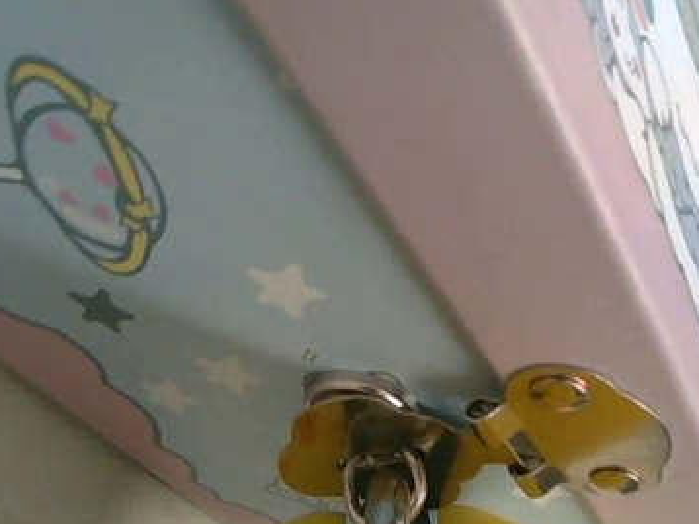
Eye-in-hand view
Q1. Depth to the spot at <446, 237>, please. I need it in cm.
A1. about 7cm

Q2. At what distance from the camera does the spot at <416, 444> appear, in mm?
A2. about 84mm

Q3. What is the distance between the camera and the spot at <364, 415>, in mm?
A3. about 81mm

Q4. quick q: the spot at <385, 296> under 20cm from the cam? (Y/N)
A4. Y

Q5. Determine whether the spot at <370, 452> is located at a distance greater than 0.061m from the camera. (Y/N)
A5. Y

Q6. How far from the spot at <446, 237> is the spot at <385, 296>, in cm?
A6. about 1cm

